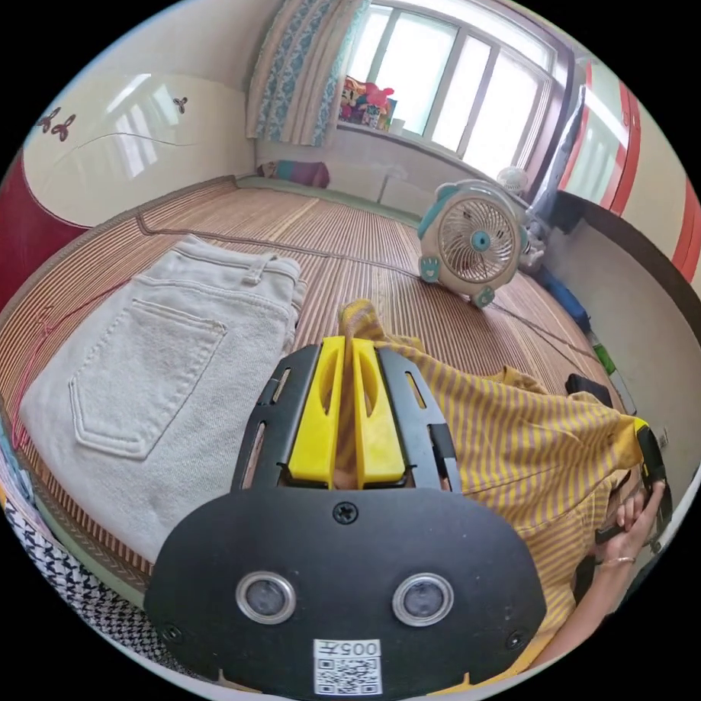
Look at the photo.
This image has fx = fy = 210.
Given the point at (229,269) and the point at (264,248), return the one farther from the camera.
The point at (264,248)
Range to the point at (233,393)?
13.2 cm
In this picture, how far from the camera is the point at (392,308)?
39.0 cm
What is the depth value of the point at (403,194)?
110.0 cm
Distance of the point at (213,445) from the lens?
10.9 cm
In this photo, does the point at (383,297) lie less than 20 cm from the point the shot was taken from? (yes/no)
No
